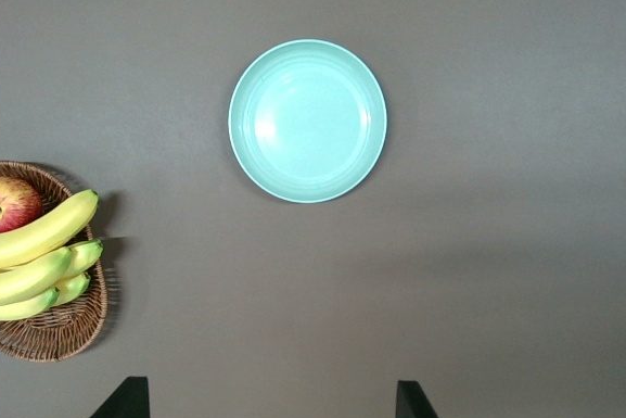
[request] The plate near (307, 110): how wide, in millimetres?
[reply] Probably around 199 mm.
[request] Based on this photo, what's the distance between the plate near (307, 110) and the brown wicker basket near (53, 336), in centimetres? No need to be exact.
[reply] Around 48 cm, point to point.
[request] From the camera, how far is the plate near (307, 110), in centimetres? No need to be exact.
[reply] Looks like 54 cm.
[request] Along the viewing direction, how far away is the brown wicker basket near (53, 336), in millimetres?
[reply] That's 597 mm.
